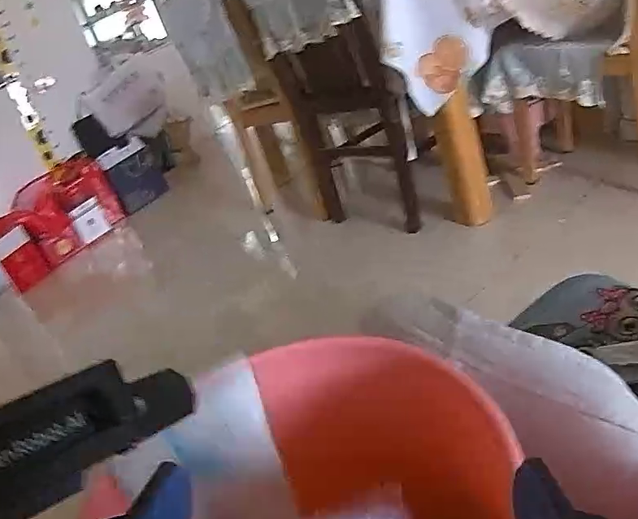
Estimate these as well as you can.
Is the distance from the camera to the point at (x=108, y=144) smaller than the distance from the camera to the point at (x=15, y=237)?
no
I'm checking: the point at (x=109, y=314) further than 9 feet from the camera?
no
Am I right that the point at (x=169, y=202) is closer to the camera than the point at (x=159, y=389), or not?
no
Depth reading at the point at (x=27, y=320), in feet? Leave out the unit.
6.8
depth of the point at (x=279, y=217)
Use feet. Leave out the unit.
6.1
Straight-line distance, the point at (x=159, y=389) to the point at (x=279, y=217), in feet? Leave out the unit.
5.7
